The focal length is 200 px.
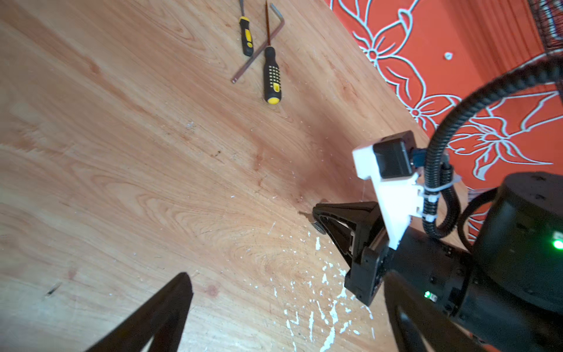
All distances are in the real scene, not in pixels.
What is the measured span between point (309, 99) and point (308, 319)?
0.356m

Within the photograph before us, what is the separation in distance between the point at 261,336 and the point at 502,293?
0.845ft

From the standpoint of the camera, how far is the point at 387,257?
7.41 inches

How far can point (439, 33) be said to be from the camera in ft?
1.526

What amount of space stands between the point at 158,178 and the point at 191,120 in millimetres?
81

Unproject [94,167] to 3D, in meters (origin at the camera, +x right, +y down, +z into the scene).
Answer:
(-0.199, -0.002, 0.205)

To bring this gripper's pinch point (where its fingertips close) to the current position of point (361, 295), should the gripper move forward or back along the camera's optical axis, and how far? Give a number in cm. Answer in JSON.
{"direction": "forward", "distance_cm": 9.9}

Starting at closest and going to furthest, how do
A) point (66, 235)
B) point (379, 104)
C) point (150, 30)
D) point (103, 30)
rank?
point (66, 235) < point (103, 30) < point (150, 30) < point (379, 104)

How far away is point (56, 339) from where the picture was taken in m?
0.173

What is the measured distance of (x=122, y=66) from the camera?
232mm

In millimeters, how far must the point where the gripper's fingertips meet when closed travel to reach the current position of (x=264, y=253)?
205

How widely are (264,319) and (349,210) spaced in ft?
0.605

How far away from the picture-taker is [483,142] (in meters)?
0.629

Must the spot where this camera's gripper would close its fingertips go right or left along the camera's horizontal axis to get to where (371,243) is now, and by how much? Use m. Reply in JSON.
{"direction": "right", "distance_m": 0.082}

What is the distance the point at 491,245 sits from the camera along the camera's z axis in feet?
0.448

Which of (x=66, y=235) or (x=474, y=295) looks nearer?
(x=474, y=295)

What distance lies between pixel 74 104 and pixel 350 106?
1.494 ft

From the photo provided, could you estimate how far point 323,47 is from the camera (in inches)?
17.43

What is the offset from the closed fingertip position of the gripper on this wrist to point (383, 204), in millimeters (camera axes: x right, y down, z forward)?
(88, -22, 82)

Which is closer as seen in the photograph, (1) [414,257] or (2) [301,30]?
(1) [414,257]

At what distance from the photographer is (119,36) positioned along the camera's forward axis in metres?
0.237

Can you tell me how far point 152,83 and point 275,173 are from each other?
19.8cm

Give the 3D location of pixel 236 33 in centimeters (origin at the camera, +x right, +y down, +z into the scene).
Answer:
(-8.2, -20.8, 32.4)

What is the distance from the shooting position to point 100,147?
0.689 feet

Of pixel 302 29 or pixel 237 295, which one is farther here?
pixel 302 29

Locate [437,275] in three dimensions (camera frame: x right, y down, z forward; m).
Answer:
(0.127, 0.083, 0.165)

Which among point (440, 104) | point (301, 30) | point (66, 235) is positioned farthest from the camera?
point (440, 104)
